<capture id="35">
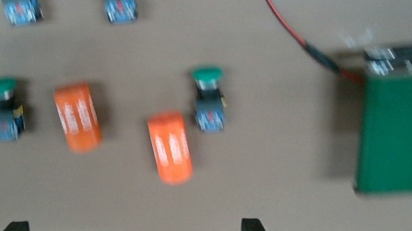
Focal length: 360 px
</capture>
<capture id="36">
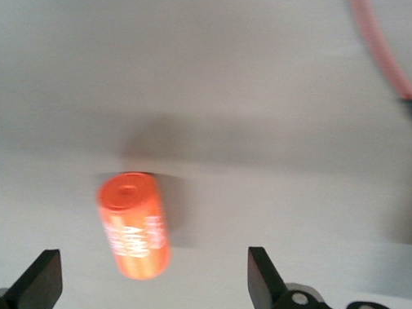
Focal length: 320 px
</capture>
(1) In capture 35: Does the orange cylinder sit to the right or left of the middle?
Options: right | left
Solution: left
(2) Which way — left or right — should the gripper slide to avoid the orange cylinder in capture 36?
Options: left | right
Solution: right
